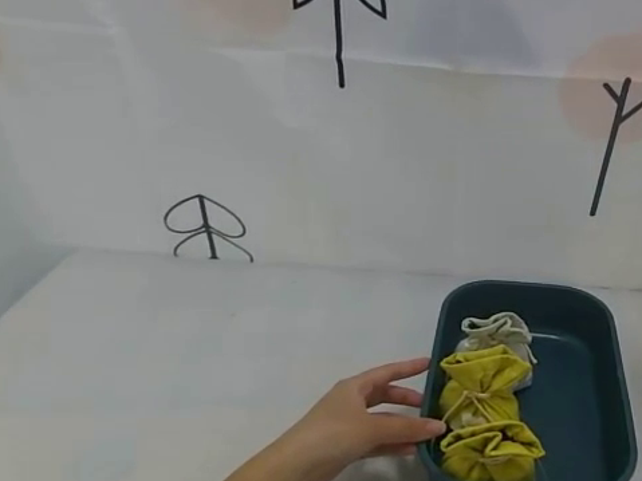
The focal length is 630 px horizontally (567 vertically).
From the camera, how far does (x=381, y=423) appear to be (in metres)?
0.466

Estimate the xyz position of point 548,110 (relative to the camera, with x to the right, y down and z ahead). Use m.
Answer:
(0.203, -0.132, 0.540)

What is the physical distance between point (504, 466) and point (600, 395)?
150 mm

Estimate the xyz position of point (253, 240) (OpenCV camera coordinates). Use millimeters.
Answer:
(-72, -1, 765)

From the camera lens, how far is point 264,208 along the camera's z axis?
726mm

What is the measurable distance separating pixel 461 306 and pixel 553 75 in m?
0.252

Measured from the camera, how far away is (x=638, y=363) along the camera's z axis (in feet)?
1.910

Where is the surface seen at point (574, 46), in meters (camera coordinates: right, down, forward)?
(0.209, -0.183, 0.491)

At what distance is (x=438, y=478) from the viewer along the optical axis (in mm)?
462

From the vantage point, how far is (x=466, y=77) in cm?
54.5

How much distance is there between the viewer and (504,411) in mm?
497

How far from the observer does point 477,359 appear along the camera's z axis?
0.475m

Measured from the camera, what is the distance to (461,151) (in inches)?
23.80

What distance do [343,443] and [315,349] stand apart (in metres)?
0.198

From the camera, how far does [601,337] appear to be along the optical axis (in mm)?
550
